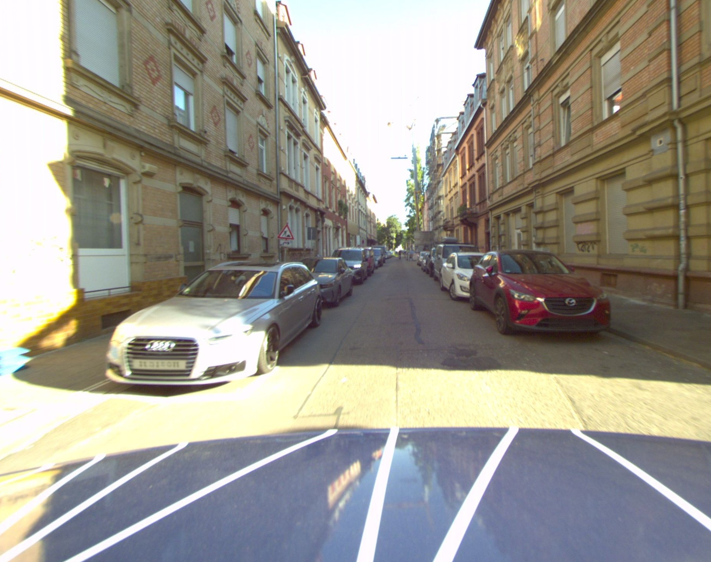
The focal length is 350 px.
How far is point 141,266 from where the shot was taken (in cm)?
845

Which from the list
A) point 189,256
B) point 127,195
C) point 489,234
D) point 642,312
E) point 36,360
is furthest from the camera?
point 489,234

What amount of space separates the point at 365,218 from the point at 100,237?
5311 centimetres

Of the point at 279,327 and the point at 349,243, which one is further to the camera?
the point at 349,243

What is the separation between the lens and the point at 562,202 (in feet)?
41.1

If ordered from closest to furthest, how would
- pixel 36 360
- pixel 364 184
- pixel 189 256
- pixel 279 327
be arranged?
pixel 279 327, pixel 36 360, pixel 189 256, pixel 364 184

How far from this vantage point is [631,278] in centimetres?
846

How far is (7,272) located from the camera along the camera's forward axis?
5.79m

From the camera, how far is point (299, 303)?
6.53 meters

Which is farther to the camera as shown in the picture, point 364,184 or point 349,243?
point 364,184

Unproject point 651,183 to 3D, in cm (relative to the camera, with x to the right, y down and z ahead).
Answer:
(691, -225, 730)

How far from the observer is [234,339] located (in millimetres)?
4458

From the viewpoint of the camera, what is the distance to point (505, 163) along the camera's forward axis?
19.2 m

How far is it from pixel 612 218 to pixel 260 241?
1272cm

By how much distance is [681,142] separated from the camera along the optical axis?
647 cm

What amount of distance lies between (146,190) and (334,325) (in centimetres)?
534

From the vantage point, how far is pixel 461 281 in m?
9.90

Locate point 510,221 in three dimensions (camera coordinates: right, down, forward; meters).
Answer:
(9.13, -3.50, 19.50)

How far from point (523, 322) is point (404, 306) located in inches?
189

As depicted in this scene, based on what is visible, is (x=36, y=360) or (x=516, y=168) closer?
(x=36, y=360)

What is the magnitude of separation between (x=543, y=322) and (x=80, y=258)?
27.5 feet

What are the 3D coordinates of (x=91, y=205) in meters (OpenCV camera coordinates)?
(-5.40, -1.60, 7.89)

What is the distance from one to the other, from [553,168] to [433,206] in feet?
153
